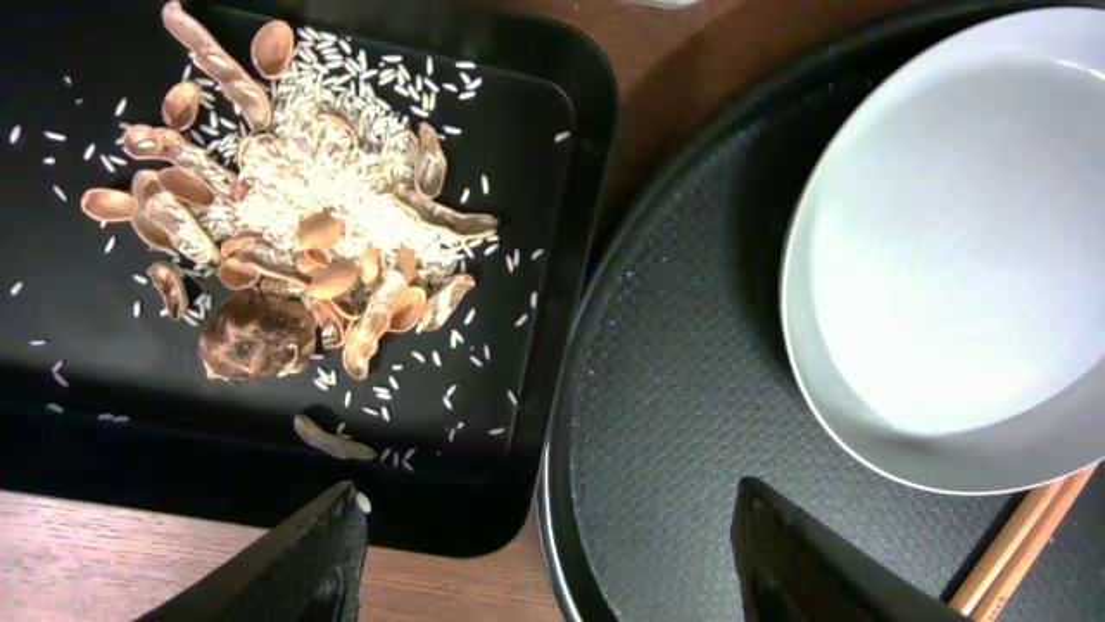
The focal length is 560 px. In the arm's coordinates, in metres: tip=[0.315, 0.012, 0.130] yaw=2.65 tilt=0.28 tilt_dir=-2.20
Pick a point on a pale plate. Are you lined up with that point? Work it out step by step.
Pale plate: at (967, 260)
Where the gripper would land: (538, 338)
Offset right in the picture: about 0.179 m
Offset up in the picture: about 0.032 m
Picture right, in the arm's axes = (cos(yaw), sin(yaw)) = (cos(2.65), sin(2.65)) = (-0.882, 0.472)
Picture up, in the arm's axes = (-sin(yaw), cos(yaw)) = (-0.472, -0.882)
Move = offset right * picture right + offset up * picture up = 0.179 * (-0.882, 0.472) + 0.032 * (-0.472, -0.882) = (-0.173, 0.056) m
Target = tip + move = (0.315, 0.012) + (-0.173, 0.056) = (0.142, 0.068) m
Distance to move = sqrt((-0.173)^2 + 0.056^2) = 0.182 m
Lined up (within 0.02 m)? 0.182 >= 0.02, so no
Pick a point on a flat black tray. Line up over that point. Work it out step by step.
Flat black tray: at (104, 431)
Where the gripper would land: (538, 338)
Offset right in the picture: about -0.175 m
Offset up in the picture: about -0.039 m
Picture right, in the arm's axes = (cos(yaw), sin(yaw)) = (cos(2.65), sin(2.65)) = (-0.882, 0.472)
Picture up, in the arm's axes = (-sin(yaw), cos(yaw)) = (-0.472, -0.882)
Move = offset right * picture right + offset up * picture up = -0.175 * (-0.882, 0.472) + (-0.039) * (-0.472, -0.882) = (0.173, -0.048) m
Target = tip + move = (0.315, 0.012) + (0.173, -0.048) = (0.488, -0.036) m
Distance to move = sqrt(0.173^2 + (-0.048)^2) = 0.180 m
Already lined up (within 0.02 m)? 0.180 >= 0.02, so no
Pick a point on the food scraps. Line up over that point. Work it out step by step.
Food scraps: at (296, 225)
Where the gripper would land: (538, 338)
Offset right in the picture: about -0.089 m
Offset up in the picture: about 0.043 m
Picture right, in the arm's axes = (cos(yaw), sin(yaw)) = (cos(2.65), sin(2.65)) = (-0.882, 0.472)
Picture up, in the arm's axes = (-sin(yaw), cos(yaw)) = (-0.472, -0.882)
Move = offset right * picture right + offset up * picture up = -0.089 * (-0.882, 0.472) + 0.043 * (-0.472, -0.882) = (0.058, -0.080) m
Target = tip + move = (0.315, 0.012) + (0.058, -0.080) = (0.373, -0.068) m
Distance to move = sqrt(0.058^2 + (-0.080)^2) = 0.099 m
Already lined up (within 0.02 m)? 0.099 >= 0.02, so no
